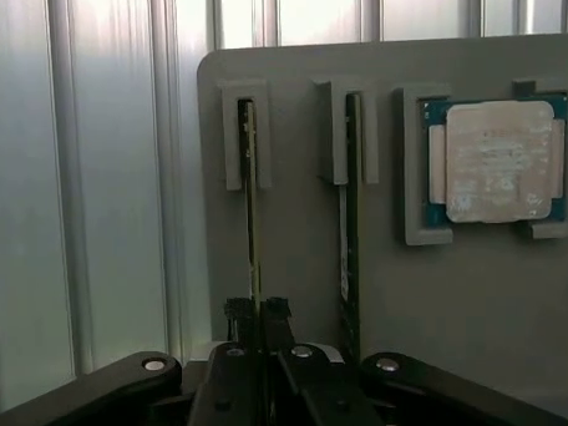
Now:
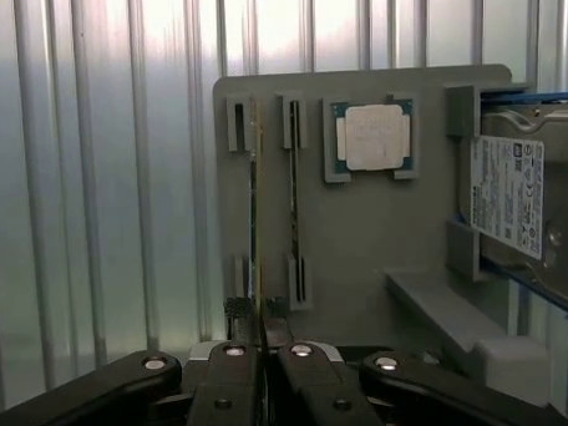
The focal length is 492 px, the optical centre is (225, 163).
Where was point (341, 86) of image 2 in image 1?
[436, 67]
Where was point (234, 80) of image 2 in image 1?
[237, 56]
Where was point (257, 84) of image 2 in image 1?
[277, 62]
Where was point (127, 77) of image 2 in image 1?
[43, 49]
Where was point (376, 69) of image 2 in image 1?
[492, 37]
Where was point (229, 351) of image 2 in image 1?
on the gripper
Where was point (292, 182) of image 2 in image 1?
[343, 244]
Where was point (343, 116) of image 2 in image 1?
[441, 122]
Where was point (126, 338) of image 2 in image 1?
out of view
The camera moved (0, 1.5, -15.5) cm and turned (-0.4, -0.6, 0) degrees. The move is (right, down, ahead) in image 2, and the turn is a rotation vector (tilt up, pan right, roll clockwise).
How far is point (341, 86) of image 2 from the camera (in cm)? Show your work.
Same point in image 1: (436, 67)
Lens distortion: small
Without the rotation = (436, 67) rotated by (0.4, 0.6, 0) degrees = (442, 63)
Disparity in x = 442 - 341 = 101 px
Pixels from centre = 442 - 225 = 217 px
Depth = (focal length × move right - pixels from centre × move ahead) / disparity = (492 × 0 - 217 × (-15.5)) / 101 = (0 - (-3363.5)) / 101 = 3363.5 / 101 = 33.3 cm
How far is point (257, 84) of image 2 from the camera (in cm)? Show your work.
Same point in image 1: (277, 62)
Lens distortion: small
Without the rotation = (277, 62) rotated by (0.4, 0.6, 0) degrees = (282, 58)
Disparity in y = 58 - 84 = -26 px
Pixels from centre = 58 - 163 = -105 px
Depth = (focal length × move down - pixels from centre × move ahead) / disparity = (492 × 1.5 - (-105) × (-15.5)) / (-26) = (738 - 1627.5) / (-26) = -889.5 / (-26) = 34.2 cm
